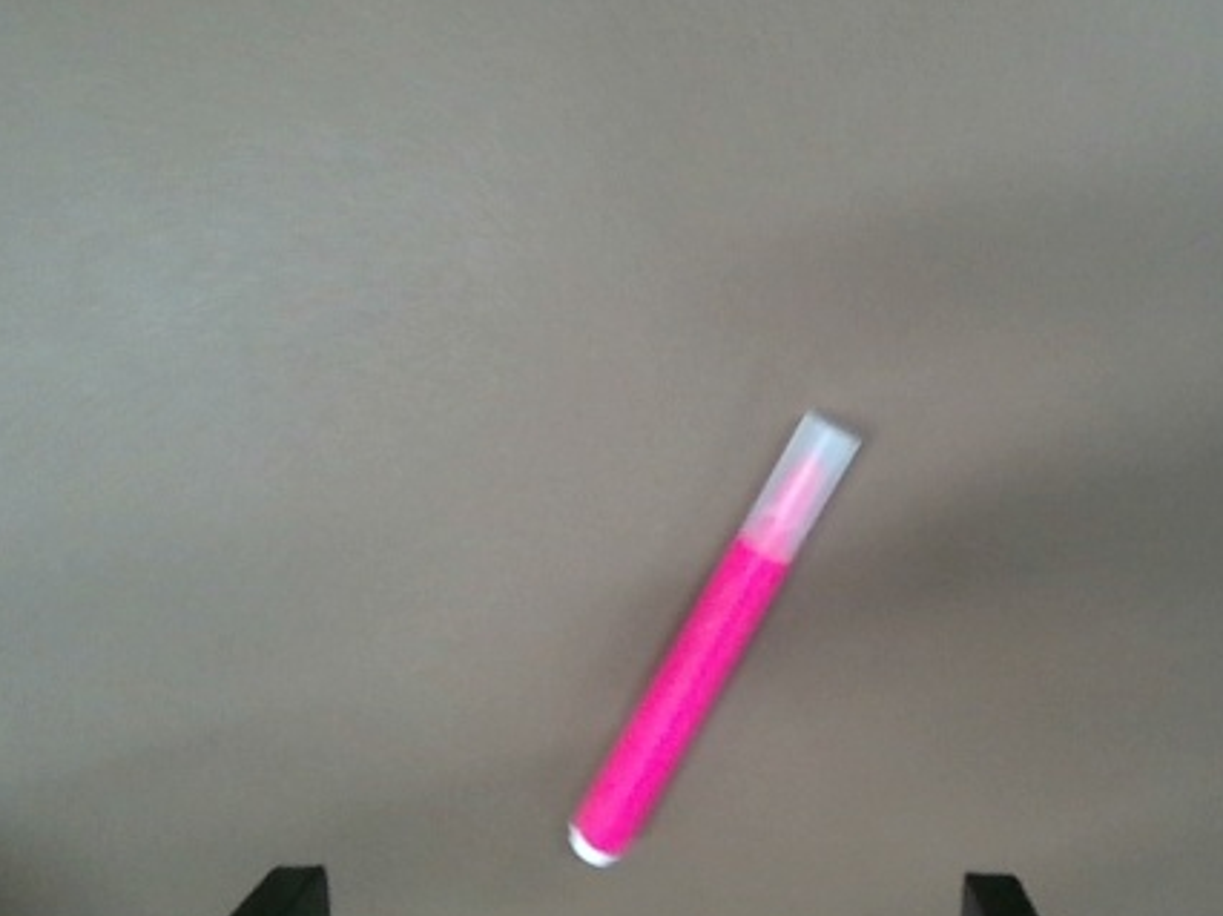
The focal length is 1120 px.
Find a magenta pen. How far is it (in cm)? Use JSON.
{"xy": [739, 592], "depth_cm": 28.7}
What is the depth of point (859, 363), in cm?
27.9
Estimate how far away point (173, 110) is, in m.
0.26
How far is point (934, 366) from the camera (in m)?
0.28
